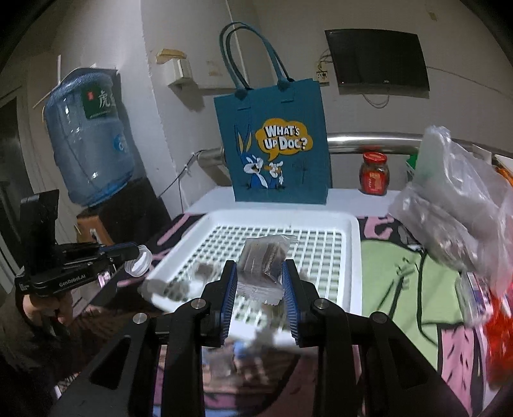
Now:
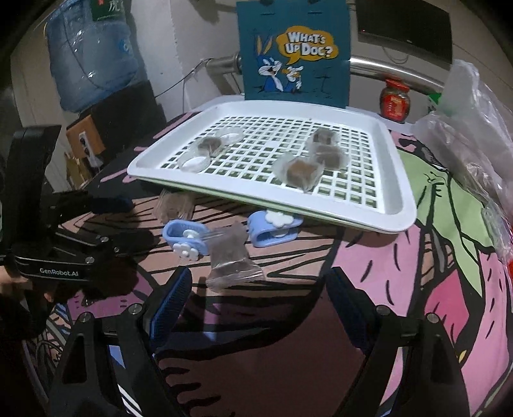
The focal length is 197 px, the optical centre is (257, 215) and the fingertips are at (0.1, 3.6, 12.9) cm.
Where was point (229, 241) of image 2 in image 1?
[221, 358]
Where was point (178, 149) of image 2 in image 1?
[178, 269]
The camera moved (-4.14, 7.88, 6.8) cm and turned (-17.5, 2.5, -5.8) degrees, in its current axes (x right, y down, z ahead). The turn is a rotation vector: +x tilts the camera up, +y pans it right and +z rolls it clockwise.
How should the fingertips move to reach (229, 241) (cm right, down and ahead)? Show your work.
Match in image 1: (221, 358)
Lens distortion: too large to triangulate
Depth by eye ≈ 14.1 cm
Right of the camera = (x - centre x) × depth / focal length = (229 - 257) × 14.1 / 197 = -2.0 cm
Down from the camera = (y - centre y) × depth / focal length = (241 - 215) × 14.1 / 197 = 1.9 cm
From the fingertips = (right, down, depth) - fingertips = (-2.0, 1.9, 14.1) - (0.1, 3.6, 12.9) = (-2.1, -1.7, 1.2) cm
Would closing now pinch that exact spot? no
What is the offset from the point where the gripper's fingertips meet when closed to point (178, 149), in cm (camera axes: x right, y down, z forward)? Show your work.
Match in image 1: (178, 269)
Lens distortion: too large to triangulate
Depth by eye ≈ 27.6 cm
Right of the camera ≈ -12.3 cm
Down from the camera ≈ -10.2 cm
From the fingertips = (right, down, depth) - fingertips = (-12.3, -10.2, 27.6) - (0.1, 3.6, 12.9) = (-12.4, -13.8, 14.7) cm
Would closing now pinch that exact spot? no
